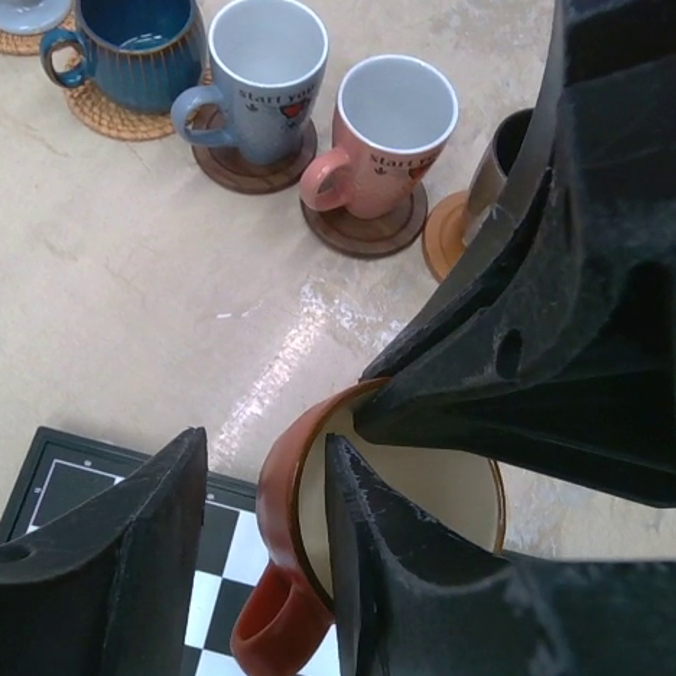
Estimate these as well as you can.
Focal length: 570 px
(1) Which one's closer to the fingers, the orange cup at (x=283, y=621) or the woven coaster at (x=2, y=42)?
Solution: orange cup
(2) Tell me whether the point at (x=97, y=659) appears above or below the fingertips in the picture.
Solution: below
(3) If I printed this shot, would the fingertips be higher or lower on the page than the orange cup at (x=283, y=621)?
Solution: higher
